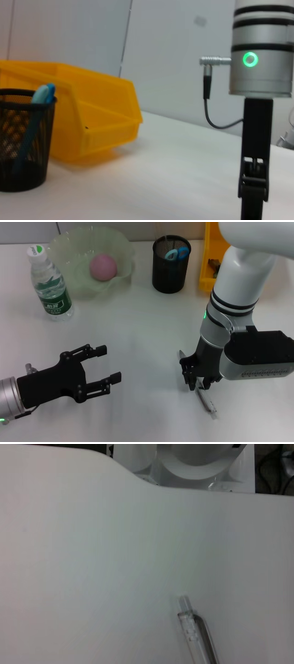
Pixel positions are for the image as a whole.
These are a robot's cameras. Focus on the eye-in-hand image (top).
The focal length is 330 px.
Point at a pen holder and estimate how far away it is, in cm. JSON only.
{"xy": [15, 143], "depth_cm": 37.3}
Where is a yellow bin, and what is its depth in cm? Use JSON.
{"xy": [92, 116], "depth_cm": 59.6}
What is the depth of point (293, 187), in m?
0.540
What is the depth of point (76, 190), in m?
0.410
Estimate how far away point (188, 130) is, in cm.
79.1
